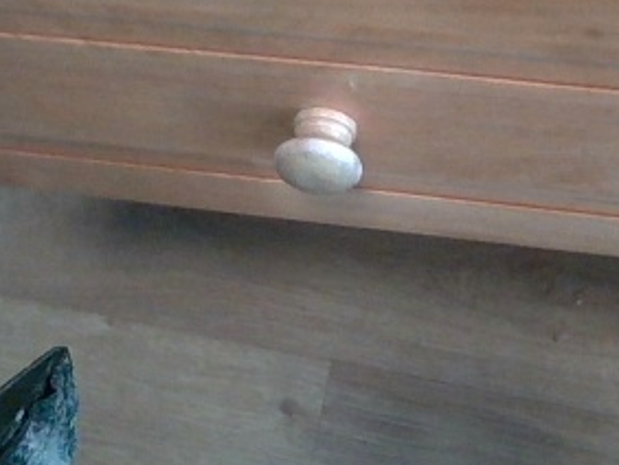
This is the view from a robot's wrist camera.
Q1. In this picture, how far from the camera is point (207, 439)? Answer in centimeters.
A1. 56

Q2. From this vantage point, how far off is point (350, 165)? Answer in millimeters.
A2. 239

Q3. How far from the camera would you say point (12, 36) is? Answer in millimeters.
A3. 236

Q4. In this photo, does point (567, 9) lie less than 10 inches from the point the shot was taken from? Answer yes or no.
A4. Yes

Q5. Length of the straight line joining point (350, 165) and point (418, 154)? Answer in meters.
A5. 0.03

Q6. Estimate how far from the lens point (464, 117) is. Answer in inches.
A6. 9

